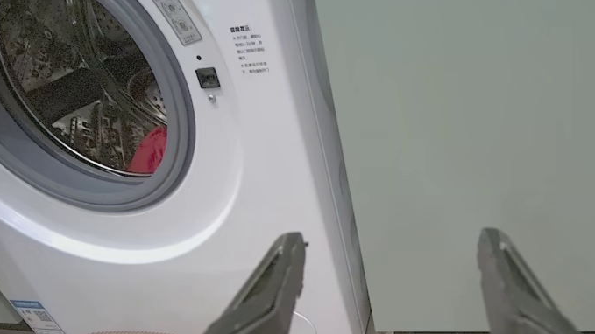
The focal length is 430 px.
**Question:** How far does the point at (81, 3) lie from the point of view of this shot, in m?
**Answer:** Somewhere near 0.797 metres.

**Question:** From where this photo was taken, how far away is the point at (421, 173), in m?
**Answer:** I'd estimate 0.471 metres.

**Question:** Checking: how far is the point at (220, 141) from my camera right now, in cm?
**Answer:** 53.0 centimetres from the camera.

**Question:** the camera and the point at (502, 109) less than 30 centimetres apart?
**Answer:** no

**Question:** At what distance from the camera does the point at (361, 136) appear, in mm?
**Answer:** Estimated at 468 millimetres.

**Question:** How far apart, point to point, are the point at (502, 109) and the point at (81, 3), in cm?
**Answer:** My estimate is 71.7 centimetres.

